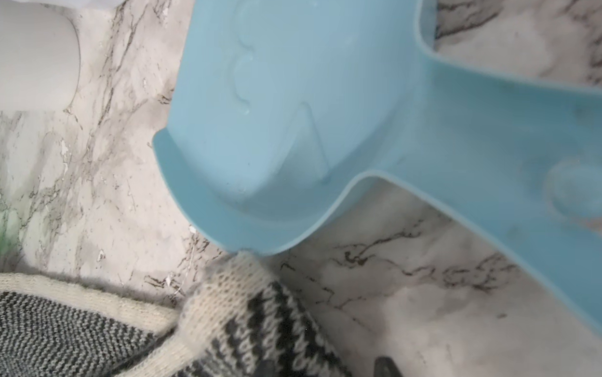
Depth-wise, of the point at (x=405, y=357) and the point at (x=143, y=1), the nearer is the point at (x=405, y=357).
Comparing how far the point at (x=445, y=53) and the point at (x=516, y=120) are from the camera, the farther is the point at (x=445, y=53).
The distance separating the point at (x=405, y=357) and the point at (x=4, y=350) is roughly 37.2 cm.
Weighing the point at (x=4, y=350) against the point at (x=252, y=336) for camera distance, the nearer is the point at (x=252, y=336).
